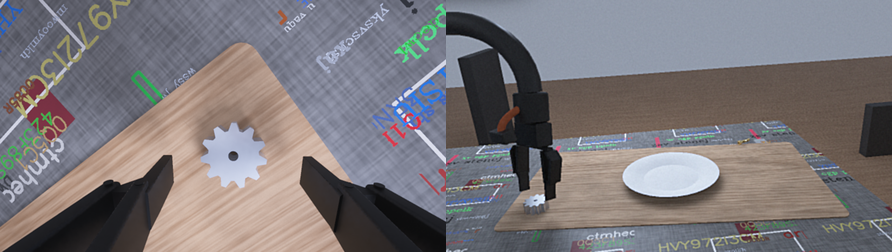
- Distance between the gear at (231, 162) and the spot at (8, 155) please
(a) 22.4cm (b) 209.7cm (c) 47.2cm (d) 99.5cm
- (a) 22.4cm
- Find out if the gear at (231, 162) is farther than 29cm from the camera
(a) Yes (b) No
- (b) No
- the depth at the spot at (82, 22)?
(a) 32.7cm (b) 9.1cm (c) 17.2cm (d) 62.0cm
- (c) 17.2cm
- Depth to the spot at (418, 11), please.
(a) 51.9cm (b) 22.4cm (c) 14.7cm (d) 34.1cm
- (c) 14.7cm
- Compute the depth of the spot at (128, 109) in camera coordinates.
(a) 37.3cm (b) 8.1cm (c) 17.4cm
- (c) 17.4cm
